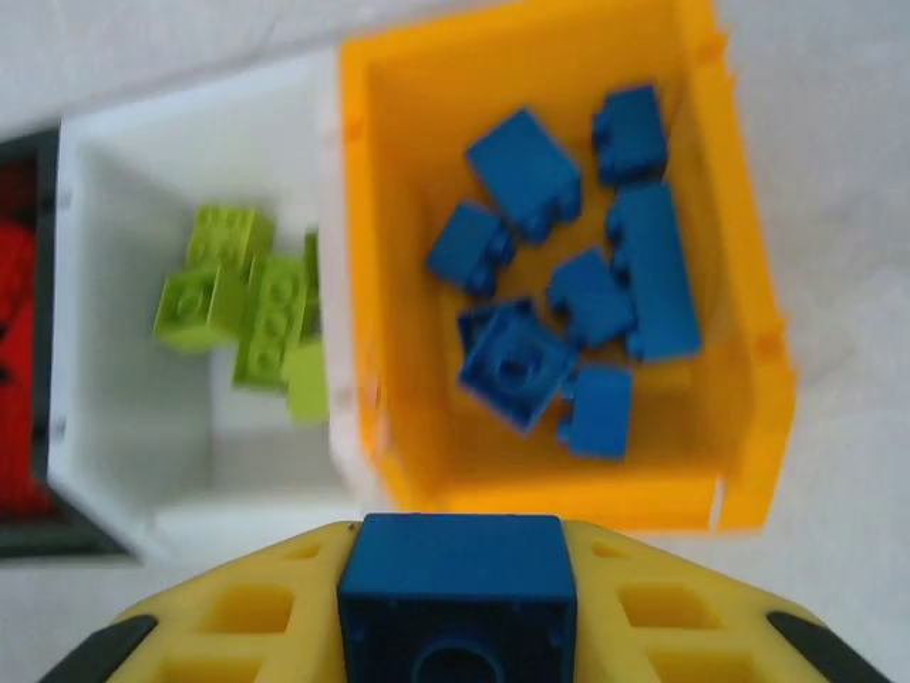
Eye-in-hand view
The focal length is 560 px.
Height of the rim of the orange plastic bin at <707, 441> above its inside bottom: 7 centimetres
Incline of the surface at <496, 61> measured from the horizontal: 86°
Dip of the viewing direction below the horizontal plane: 74°
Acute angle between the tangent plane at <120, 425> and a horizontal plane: 89°
